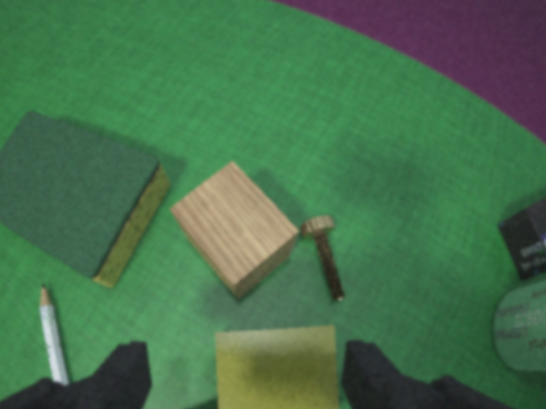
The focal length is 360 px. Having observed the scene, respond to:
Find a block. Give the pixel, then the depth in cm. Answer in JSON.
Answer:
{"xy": [277, 382], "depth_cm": 15.1}

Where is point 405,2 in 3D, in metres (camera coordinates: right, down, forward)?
(0.660, -1.011, 1.524)

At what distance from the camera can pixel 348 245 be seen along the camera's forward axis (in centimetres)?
20.7

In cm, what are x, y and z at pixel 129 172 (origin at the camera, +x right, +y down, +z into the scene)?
(-7.6, -1.8, 18.3)

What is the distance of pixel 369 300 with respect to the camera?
0.195 meters

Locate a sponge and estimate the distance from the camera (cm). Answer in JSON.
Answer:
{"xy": [73, 194], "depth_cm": 17.7}

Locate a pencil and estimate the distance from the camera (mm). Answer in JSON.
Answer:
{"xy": [53, 337], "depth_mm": 169}

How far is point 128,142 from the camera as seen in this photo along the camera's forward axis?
8.96 inches

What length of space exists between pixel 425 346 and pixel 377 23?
1.575 meters

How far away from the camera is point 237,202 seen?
0.537ft

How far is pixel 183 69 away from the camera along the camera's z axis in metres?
0.254

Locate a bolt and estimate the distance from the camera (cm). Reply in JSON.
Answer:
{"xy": [320, 236], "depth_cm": 19.5}

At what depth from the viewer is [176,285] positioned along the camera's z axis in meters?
0.193

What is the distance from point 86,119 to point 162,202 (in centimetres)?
9.5

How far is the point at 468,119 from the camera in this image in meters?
0.251

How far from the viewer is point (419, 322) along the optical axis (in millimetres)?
191
